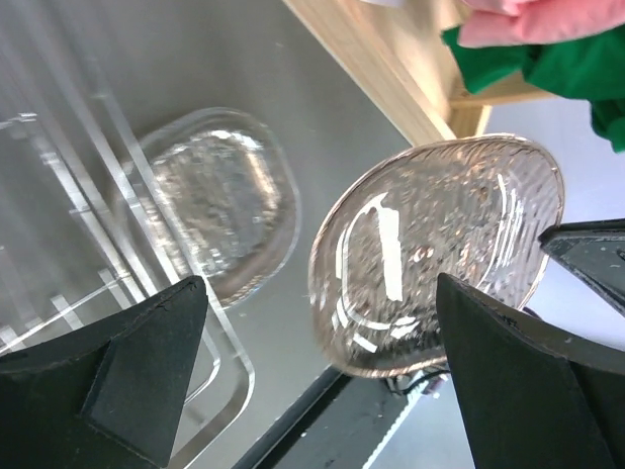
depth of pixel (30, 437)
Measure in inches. 2.5 in
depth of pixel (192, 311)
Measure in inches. 5.3 in
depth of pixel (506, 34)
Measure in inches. 10.2 in
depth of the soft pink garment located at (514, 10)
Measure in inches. 9.6 in
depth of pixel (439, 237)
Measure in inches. 8.2 in
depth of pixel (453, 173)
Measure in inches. 7.4 in
